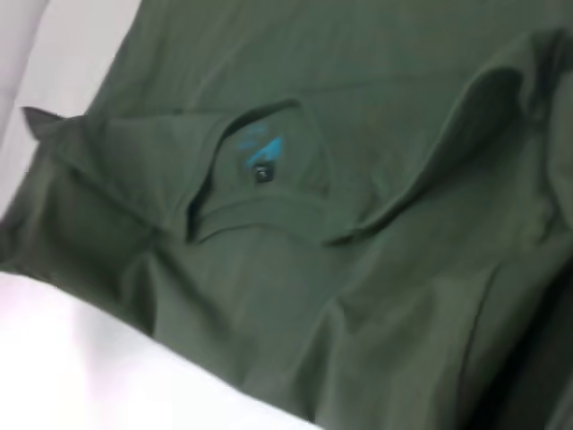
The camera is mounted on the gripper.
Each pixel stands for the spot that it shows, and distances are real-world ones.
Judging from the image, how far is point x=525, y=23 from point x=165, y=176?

300 mm

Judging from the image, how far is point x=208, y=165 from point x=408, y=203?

183 mm

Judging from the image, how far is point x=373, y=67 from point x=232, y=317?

186 mm

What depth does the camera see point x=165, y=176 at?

463 mm

